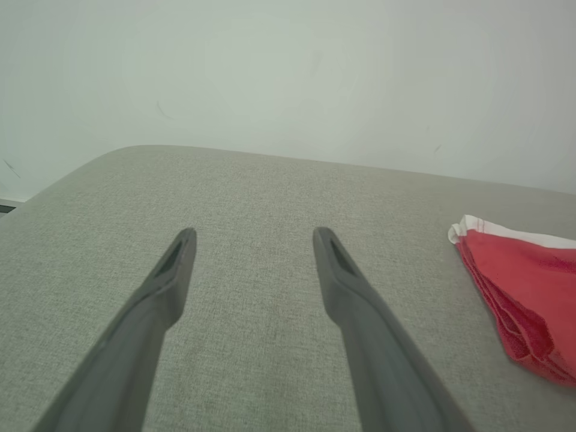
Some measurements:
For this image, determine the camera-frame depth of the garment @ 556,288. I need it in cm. I'd say 24.4 centimeters.
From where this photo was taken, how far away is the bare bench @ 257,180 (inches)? 14.9 inches from the camera.
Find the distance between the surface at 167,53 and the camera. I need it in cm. Close to 56.1 centimeters.
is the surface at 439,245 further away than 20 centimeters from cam Yes
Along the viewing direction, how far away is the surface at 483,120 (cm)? Looks like 61.5 centimeters.
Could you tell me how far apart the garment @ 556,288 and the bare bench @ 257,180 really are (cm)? Approximately 30.4 centimeters.
